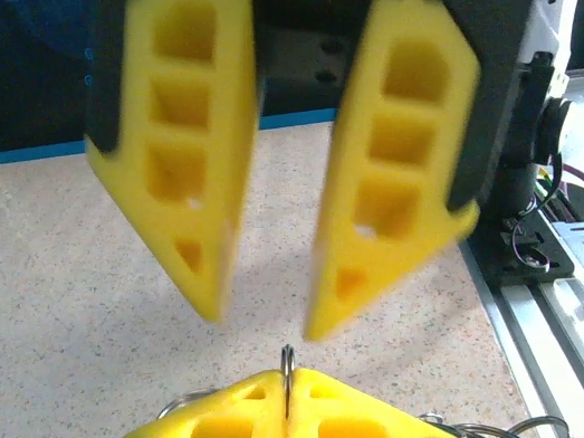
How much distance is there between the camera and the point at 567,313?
32.9 cm

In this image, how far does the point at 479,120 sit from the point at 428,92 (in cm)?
1.1

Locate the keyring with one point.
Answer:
(287, 358)

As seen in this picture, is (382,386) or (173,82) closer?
(173,82)

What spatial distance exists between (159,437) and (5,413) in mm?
352

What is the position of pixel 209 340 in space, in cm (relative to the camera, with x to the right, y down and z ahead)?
(-6.9, 10.1, 35.6)

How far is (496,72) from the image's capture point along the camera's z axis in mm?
74

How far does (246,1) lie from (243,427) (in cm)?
7.0

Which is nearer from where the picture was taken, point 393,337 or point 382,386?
point 382,386

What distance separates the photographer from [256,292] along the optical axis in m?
0.39

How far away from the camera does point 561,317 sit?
0.33m

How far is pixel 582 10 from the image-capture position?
2.017 ft

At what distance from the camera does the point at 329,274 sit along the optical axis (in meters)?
0.08

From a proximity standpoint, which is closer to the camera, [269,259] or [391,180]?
[391,180]

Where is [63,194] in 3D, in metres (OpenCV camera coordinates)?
(-0.316, -0.033, 0.591)

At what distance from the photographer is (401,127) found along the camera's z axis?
0.08 m

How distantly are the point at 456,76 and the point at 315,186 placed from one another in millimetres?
443

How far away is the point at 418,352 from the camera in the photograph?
32.0 centimetres
